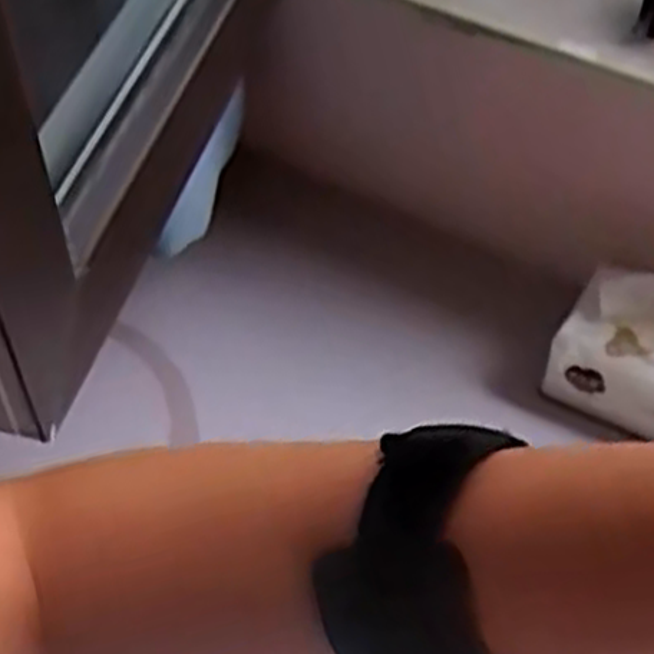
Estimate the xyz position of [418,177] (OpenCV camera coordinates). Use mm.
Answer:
(66, -110, 798)

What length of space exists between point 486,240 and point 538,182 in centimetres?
8.0

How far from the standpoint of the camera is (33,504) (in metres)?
0.29

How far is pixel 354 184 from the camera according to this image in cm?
83.1

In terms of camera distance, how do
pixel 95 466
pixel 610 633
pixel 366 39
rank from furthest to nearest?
pixel 366 39 > pixel 95 466 > pixel 610 633

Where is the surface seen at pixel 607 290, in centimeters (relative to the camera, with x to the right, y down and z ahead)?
(17.7, -2.3, 69.4)

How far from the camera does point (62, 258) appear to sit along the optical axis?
3.016ft

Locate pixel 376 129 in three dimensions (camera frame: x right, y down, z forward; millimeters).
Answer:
(35, -140, 769)

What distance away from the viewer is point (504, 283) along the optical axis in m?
0.85

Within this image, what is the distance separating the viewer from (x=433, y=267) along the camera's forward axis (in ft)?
2.85

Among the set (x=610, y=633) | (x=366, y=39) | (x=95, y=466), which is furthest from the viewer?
(x=366, y=39)

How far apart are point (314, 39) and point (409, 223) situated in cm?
17.8

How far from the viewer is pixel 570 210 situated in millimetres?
773

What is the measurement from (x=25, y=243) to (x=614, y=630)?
78.4 cm

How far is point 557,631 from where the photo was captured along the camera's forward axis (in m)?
0.23

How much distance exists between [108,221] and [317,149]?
17.6cm

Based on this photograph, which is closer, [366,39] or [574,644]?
[574,644]

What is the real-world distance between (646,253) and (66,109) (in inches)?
16.88

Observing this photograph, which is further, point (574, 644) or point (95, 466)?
point (95, 466)

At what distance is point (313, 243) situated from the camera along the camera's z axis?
0.90 m

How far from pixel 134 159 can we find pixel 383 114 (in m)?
0.19

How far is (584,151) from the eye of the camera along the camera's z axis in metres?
0.72
